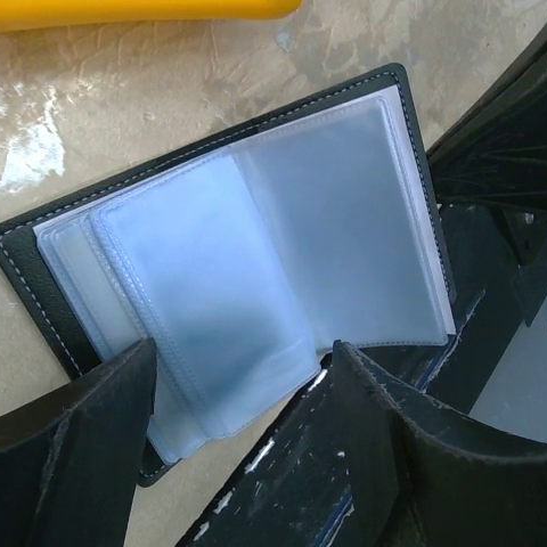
Distance from the fingertips to the black card holder at 10,239: seventy-eight millimetres.
